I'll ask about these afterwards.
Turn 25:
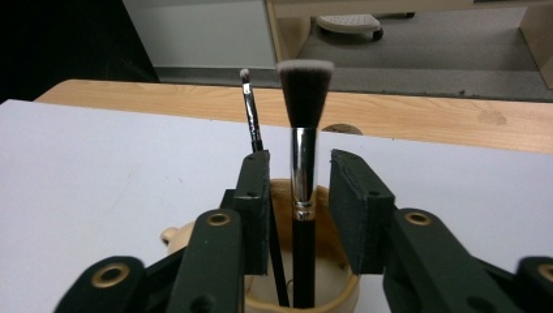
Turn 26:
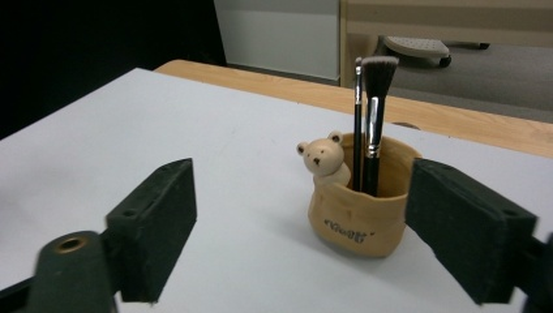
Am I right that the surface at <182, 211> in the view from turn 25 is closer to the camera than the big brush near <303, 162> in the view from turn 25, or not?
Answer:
nope
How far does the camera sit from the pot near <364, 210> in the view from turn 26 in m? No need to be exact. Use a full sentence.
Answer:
In camera coordinates, the pot near <364, 210> in the view from turn 26 has a depth of 0.2 metres.
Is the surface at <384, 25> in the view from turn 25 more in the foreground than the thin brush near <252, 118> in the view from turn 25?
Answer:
nope
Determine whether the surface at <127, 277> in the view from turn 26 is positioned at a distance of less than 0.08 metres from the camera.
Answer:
yep
